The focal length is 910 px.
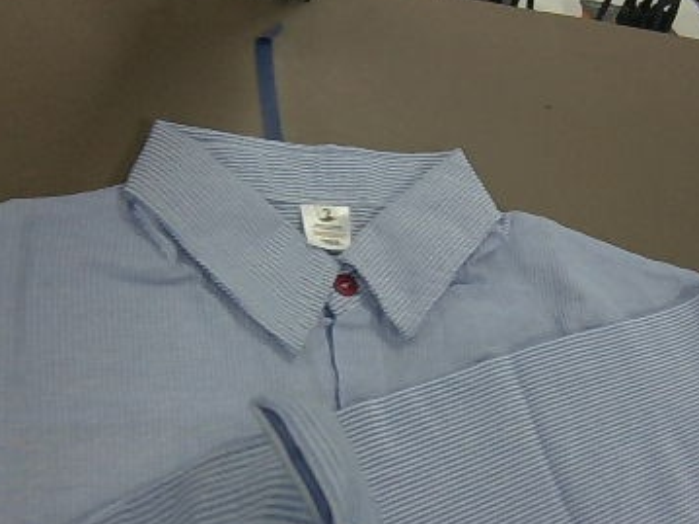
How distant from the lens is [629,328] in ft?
1.63

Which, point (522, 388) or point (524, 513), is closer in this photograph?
point (524, 513)

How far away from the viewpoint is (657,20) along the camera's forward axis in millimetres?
758

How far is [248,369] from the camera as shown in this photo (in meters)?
0.40

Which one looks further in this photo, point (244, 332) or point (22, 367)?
point (244, 332)

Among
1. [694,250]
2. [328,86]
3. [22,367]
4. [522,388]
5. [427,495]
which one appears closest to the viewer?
[22,367]

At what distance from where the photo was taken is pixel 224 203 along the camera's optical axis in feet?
1.42

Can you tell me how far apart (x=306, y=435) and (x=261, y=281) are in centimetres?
20.9

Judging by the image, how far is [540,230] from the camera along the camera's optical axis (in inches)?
19.76

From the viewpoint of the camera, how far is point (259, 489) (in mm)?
374

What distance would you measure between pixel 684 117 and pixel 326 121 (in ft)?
0.90

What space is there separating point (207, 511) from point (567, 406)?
0.19 meters

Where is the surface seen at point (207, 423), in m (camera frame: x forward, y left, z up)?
(0.384, 0.059, -0.067)

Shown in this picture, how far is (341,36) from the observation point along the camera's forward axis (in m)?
0.52

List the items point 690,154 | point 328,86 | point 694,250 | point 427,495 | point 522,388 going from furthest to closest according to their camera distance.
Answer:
1. point 690,154
2. point 694,250
3. point 328,86
4. point 522,388
5. point 427,495

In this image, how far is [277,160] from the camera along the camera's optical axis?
0.46 metres

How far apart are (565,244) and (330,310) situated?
15.7 cm

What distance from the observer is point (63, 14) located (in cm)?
45.0

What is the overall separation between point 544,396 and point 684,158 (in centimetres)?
22.8

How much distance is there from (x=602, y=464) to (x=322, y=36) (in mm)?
276

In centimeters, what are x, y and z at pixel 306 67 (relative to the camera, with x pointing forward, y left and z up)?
(49.5, 2.3, 10.5)

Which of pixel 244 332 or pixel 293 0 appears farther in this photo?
pixel 293 0

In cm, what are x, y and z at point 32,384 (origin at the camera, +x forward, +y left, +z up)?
(36.4, 12.3, -4.8)
